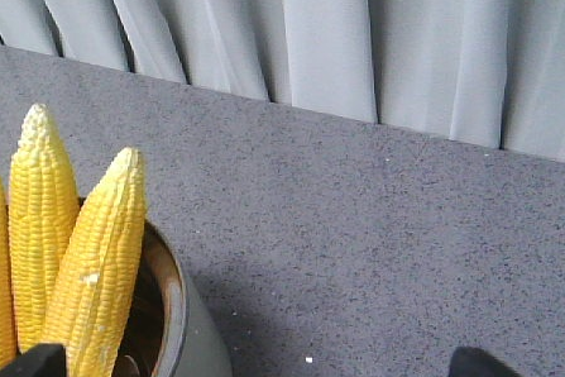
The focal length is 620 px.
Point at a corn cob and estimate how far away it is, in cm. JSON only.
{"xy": [43, 199], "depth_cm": 39.2}
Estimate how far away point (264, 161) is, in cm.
64.4
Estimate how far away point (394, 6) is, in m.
0.555
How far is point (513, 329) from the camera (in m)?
0.469
